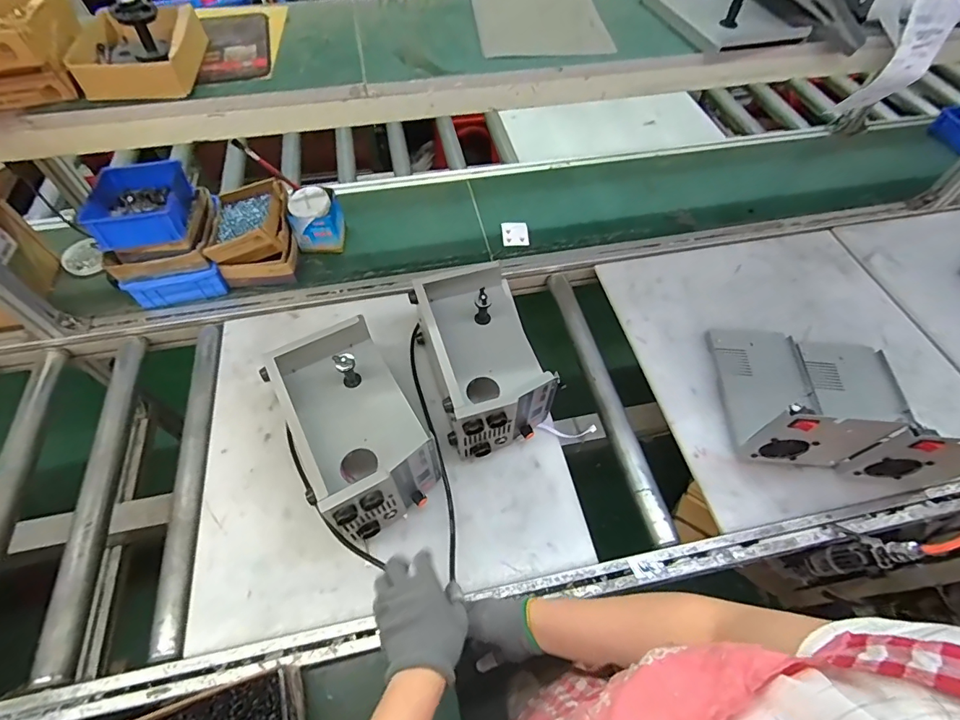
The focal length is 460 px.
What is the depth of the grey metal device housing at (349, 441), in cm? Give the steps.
Edge pixels: (314, 333), (392, 520)
Actual size ≈ 31.5 cm
Apparent size = sqrt((392 - 314)^2 + (520 - 333)^2) = 203 px
Distance = focal length * actual size / apparent size = 460 * 31.5 / 203 = 71.4 cm
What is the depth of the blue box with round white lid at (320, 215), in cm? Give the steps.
Edge pixels: (316, 185), (316, 253)
Actual size ≈ 14.8 cm
Apparent size = 253 - 185 = 68 px
Distance = focal length * actual size / apparent size = 460 * 14.8 / 68 = 100.1 cm
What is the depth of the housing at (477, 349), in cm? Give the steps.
Edge pixels: (461, 270), (502, 447)
Actual size ≈ 31.0 cm
Apparent size = sqrt((502 - 461)^2 + (447 - 270)^2) = 182 px
Distance = focal length * actual size / apparent size = 460 * 31.0 / 182 = 78.4 cm
